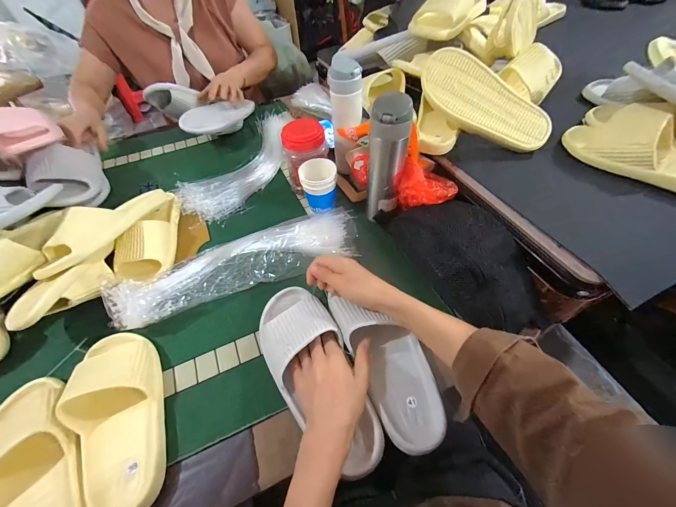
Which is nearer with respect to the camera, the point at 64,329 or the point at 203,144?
the point at 64,329

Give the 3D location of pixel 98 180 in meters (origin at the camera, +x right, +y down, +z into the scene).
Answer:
(-0.571, -0.173, 0.695)

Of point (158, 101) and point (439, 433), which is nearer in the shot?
point (439, 433)

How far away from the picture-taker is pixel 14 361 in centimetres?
46.4

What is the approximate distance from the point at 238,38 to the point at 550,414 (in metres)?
1.22

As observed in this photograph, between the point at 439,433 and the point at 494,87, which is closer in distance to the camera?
the point at 439,433

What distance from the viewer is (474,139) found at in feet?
1.83

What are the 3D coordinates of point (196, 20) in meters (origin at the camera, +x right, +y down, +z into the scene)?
(-0.430, -0.704, 0.881)

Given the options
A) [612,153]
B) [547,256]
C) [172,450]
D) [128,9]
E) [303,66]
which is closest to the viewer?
[172,450]

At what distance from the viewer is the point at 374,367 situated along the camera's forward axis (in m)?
0.40

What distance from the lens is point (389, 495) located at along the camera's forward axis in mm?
427

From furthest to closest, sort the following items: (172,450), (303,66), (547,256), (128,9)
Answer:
(303,66) > (128,9) > (547,256) > (172,450)

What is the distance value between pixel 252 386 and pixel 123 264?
1.112 feet

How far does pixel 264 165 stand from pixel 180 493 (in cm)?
64.4

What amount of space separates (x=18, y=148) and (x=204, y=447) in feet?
2.08

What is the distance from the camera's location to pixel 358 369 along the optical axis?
37.1 centimetres

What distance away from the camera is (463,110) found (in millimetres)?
532

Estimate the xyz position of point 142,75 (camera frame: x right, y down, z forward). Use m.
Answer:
(-0.626, -0.571, 0.934)

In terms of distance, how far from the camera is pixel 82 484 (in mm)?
333

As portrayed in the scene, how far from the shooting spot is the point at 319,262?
0.43m

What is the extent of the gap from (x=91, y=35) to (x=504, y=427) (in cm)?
132.0

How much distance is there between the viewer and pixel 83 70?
867 mm

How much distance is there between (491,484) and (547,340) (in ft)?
2.88
